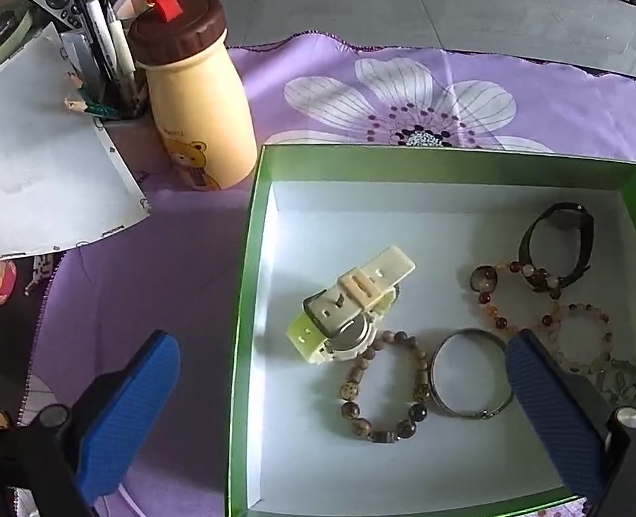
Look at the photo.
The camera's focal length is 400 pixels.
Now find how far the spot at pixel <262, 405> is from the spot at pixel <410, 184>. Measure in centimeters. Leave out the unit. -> 17.1
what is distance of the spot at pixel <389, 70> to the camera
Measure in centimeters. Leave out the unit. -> 36.8
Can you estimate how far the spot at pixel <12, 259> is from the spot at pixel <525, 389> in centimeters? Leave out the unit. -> 38.0
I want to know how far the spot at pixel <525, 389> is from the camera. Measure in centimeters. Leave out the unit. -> 9.5
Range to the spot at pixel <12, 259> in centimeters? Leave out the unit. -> 28.2
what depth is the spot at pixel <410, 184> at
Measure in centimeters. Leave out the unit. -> 25.9
